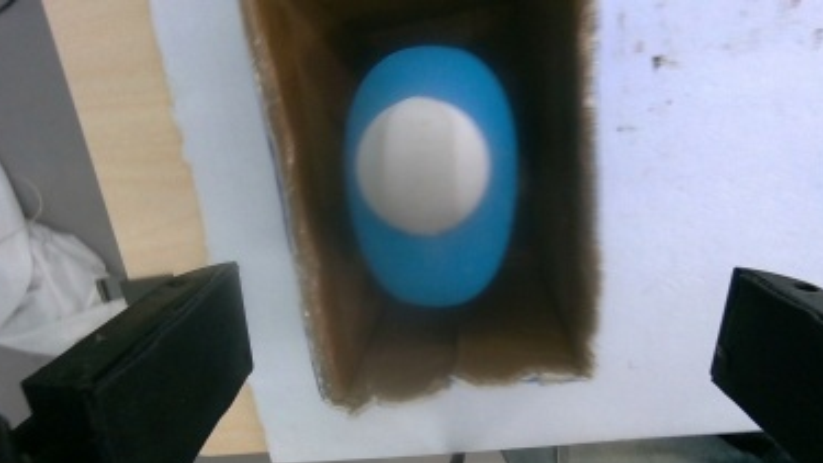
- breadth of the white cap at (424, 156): 3.3 cm
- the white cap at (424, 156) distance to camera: 11.3 cm
